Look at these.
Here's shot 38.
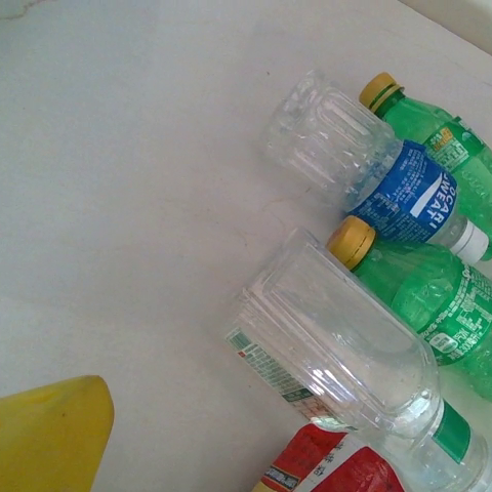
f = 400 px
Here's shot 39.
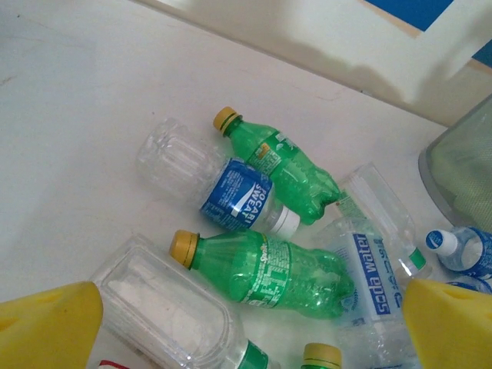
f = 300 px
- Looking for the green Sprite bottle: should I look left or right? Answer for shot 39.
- right
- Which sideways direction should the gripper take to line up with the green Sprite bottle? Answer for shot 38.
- right
